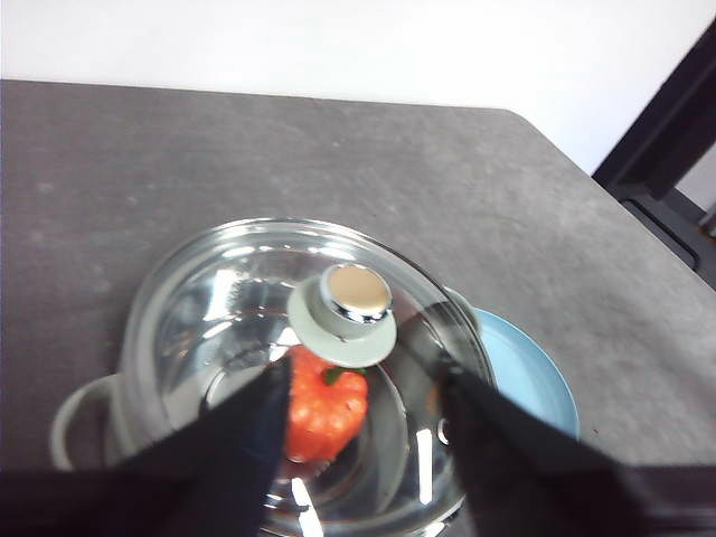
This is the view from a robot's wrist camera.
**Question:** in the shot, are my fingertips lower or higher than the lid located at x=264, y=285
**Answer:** Lower.

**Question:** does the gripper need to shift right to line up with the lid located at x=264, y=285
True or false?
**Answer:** False.

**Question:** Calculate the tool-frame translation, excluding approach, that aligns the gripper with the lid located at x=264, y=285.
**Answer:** Left by 7.9 centimetres; down by 7.9 centimetres.

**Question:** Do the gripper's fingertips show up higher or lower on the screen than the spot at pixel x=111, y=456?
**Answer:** Higher.

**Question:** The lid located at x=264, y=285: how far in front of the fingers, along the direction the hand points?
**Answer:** 25.1 centimetres.

